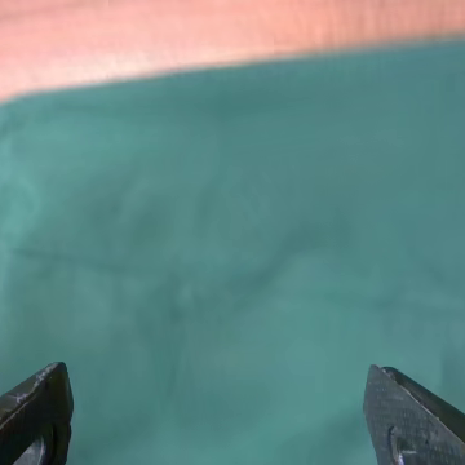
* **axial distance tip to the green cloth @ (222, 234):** 6.0 in
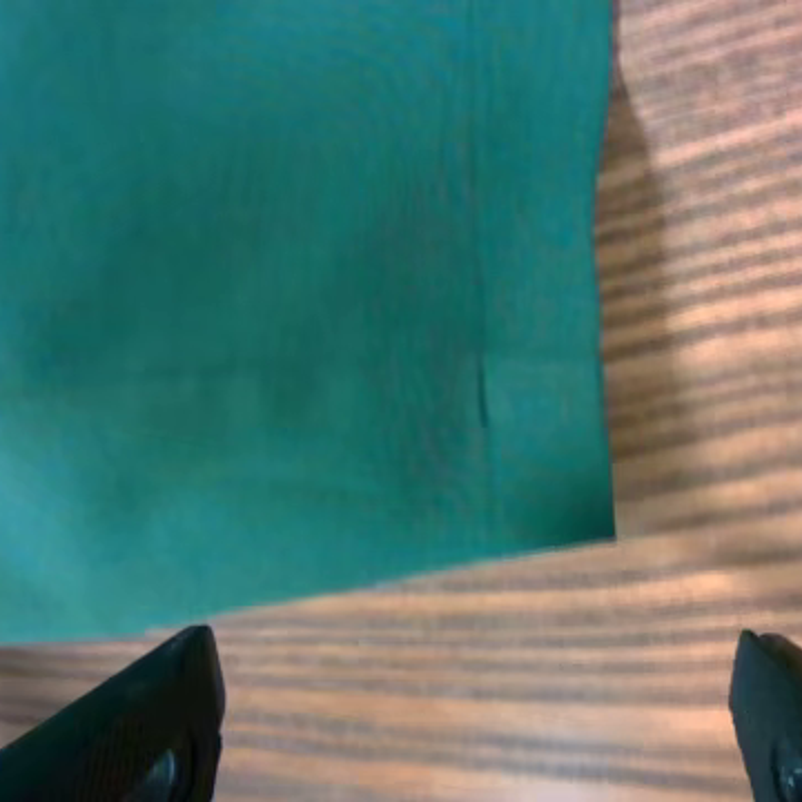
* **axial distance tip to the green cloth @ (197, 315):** 2.9 in
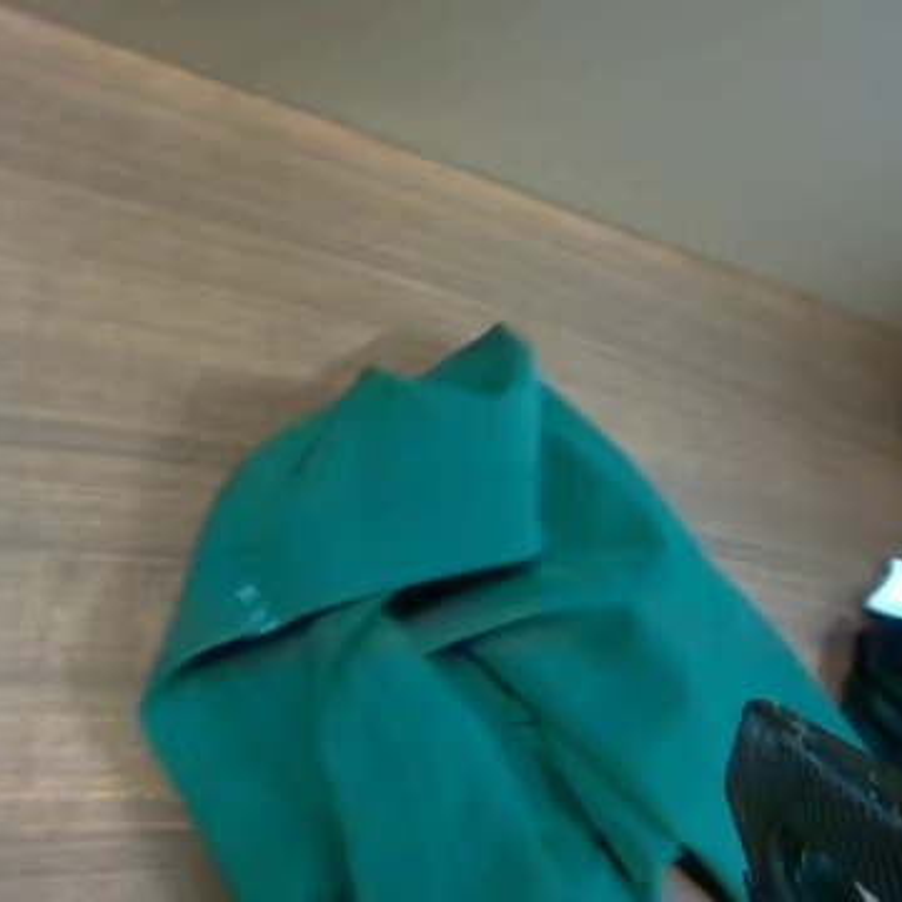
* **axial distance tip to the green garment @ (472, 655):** 8.7 in
